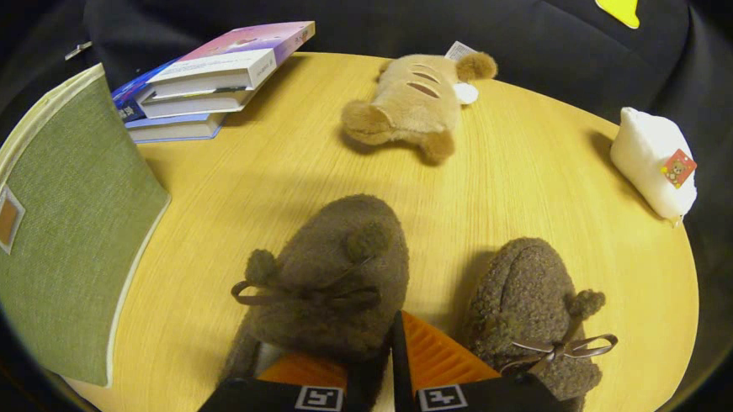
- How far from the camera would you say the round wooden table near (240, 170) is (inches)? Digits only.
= 10.6
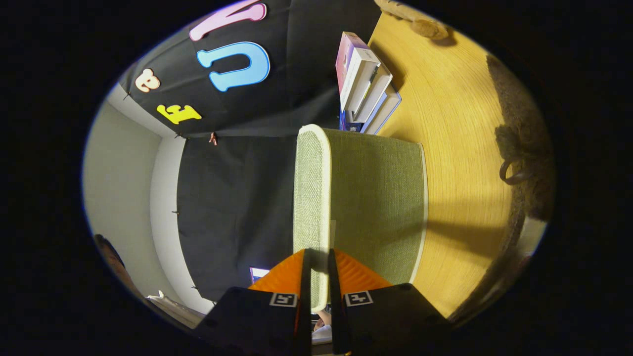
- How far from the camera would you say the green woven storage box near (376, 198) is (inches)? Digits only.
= 7.2
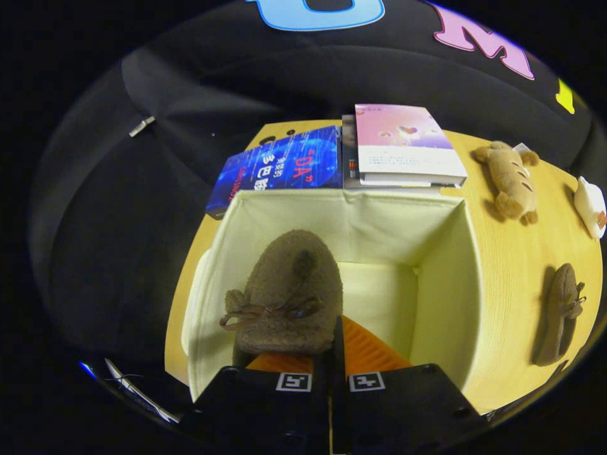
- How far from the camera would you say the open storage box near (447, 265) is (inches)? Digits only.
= 5.9
